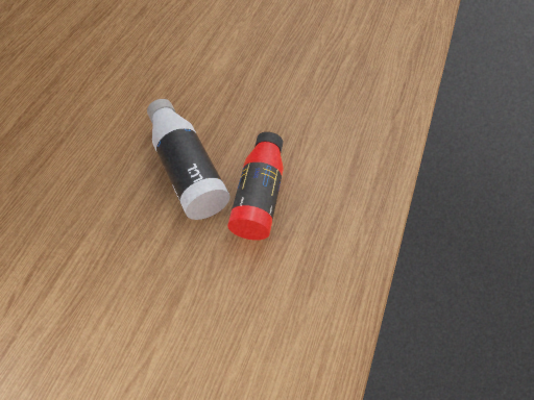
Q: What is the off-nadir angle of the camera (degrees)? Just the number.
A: 31
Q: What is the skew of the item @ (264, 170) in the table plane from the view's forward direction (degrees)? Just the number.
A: 9
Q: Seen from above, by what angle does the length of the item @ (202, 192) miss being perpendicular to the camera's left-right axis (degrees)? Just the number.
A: 29
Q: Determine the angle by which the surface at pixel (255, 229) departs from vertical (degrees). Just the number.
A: 0
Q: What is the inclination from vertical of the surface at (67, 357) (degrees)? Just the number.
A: 90
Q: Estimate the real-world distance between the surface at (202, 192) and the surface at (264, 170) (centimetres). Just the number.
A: 7
